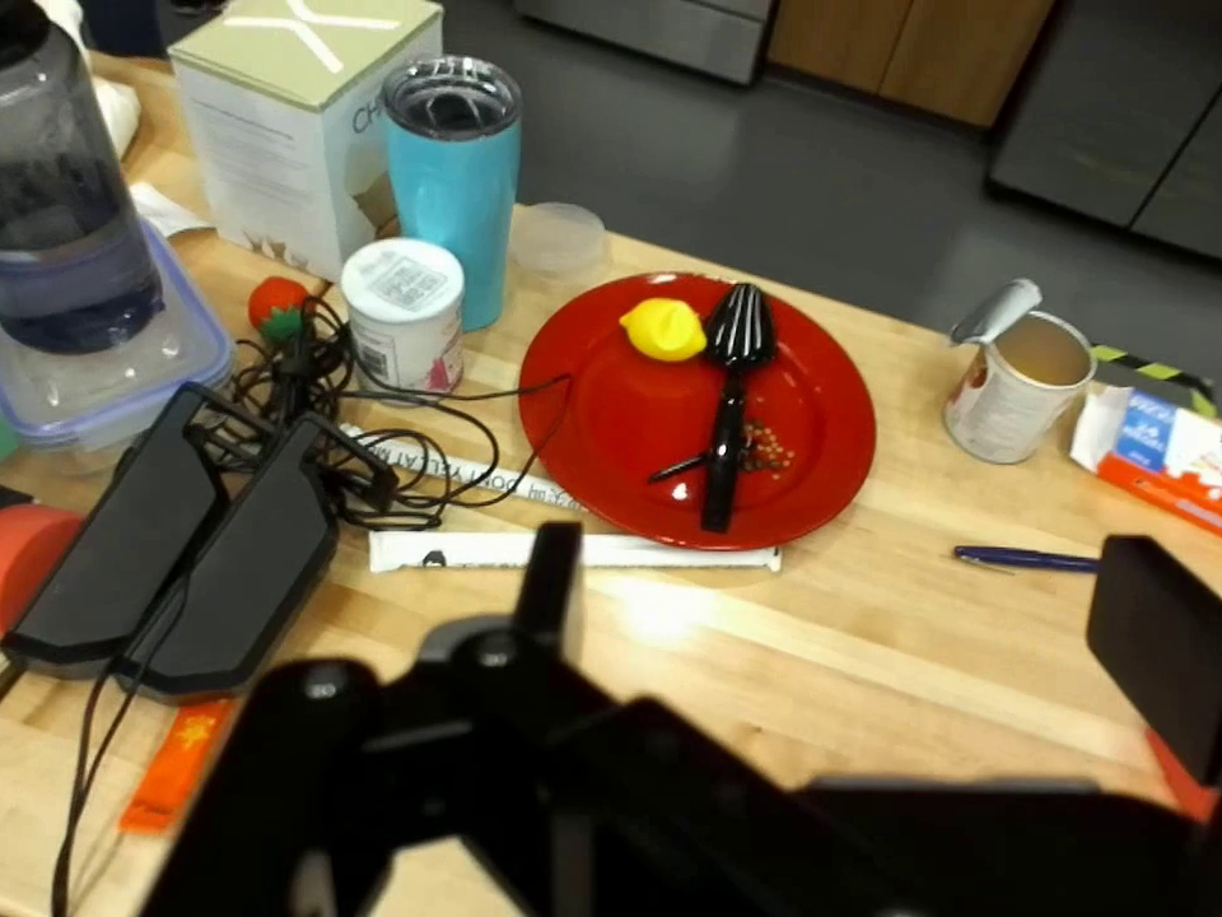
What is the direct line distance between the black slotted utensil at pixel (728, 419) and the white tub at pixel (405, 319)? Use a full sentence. The distance from the black slotted utensil at pixel (728, 419) to the white tub at pixel (405, 319) is 23.5cm.
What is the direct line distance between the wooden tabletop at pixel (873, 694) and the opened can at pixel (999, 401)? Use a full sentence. The distance from the wooden tabletop at pixel (873, 694) to the opened can at pixel (999, 401) is 23.4cm.
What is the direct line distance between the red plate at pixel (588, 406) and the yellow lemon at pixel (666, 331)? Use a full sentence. The distance from the red plate at pixel (588, 406) to the yellow lemon at pixel (666, 331) is 8.1cm.
